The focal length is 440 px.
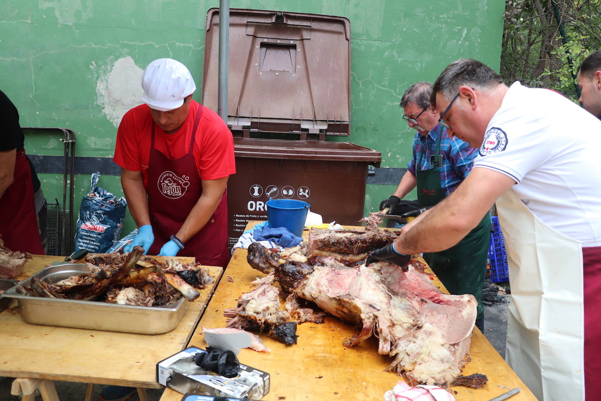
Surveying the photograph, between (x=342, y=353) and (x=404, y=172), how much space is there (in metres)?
4.31

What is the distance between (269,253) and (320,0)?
13.3 feet

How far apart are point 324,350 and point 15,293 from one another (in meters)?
1.34

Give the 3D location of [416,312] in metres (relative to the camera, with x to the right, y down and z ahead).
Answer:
(0.54, 0.52, 2.07)

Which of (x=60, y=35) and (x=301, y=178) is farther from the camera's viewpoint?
(x=60, y=35)

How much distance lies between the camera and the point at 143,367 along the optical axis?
1675 millimetres

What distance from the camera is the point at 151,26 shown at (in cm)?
541

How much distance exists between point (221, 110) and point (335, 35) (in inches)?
83.1

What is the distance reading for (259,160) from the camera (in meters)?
4.32

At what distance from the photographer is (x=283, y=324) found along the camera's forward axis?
2002 mm

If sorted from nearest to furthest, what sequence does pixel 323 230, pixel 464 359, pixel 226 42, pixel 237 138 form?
pixel 464 359
pixel 323 230
pixel 226 42
pixel 237 138

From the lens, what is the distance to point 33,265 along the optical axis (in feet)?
8.70

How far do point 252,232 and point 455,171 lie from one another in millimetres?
1647

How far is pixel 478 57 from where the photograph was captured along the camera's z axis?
5770 millimetres

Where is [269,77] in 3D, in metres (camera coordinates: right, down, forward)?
(-0.37, -1.49, 5.38)

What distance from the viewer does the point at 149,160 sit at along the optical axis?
316 cm

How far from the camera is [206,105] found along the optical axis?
5219 mm

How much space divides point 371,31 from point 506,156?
14.5 ft

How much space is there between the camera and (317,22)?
17.7 ft

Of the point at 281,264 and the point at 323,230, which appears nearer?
the point at 281,264

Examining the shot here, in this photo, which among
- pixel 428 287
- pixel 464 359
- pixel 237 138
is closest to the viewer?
pixel 464 359

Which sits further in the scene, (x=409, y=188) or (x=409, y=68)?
(x=409, y=68)

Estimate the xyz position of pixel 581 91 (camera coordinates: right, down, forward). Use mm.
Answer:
(2255, -877, 3566)
